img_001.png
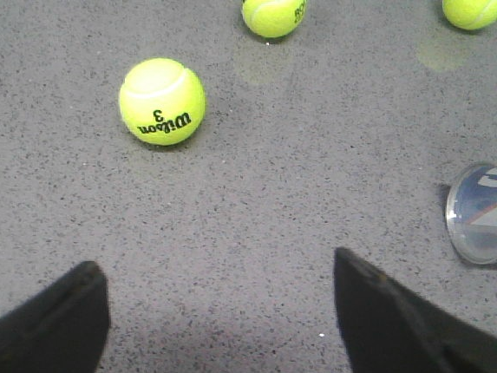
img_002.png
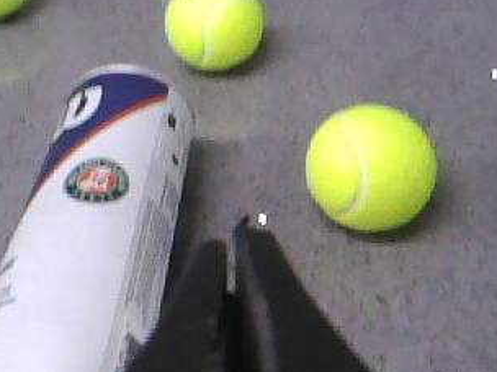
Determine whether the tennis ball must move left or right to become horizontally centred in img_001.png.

right

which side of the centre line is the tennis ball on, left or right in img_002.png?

right

